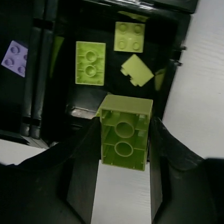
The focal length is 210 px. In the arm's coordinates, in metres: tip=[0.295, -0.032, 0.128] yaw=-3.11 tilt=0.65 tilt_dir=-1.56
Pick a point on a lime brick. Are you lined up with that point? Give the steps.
Lime brick: at (124, 139)
Going straight down, the gripper lands at: (122, 122)
Gap right in the picture: about 0.002 m
Gap up in the picture: about -0.007 m
Picture right, in the arm's axes = (cos(yaw), sin(yaw)) = (cos(-3.11), sin(-3.11)) = (-1.000, -0.032)
Picture up, in the arm's axes = (-sin(yaw), cos(yaw)) = (0.032, -1.000)
Move = gap right * picture right + gap up * picture up = 0.002 * (-1.000, -0.032) + (-0.007) * (0.032, -1.000) = (-0.002, 0.007) m
Goal = tip + move = (0.295, -0.032) + (-0.002, 0.007) = (0.293, -0.025) m
Length of the move = sqrt((-0.002)^2 + 0.007^2) = 0.007 m
Lined up (within 0.02 m)? 0.007 < 0.02, so yes
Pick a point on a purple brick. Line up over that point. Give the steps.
Purple brick: at (15, 57)
Going straight down, the gripper lands at: (122, 122)
Gap right in the picture: about -0.122 m
Gap up in the picture: about 0.041 m
Picture right, in the arm's axes = (cos(yaw), sin(yaw)) = (cos(-3.11), sin(-3.11)) = (-1.000, -0.032)
Picture up, in the arm's axes = (-sin(yaw), cos(yaw)) = (0.032, -1.000)
Move = gap right * picture right + gap up * picture up = -0.122 * (-1.000, -0.032) + 0.041 * (0.032, -1.000) = (0.123, -0.037) m
Goal = tip + move = (0.295, -0.032) + (0.123, -0.037) = (0.418, -0.069) m
Length of the move = sqrt(0.123^2 + (-0.037)^2) = 0.128 m
Lined up before moving (within 0.02 m)? 0.128 >= 0.02, so no
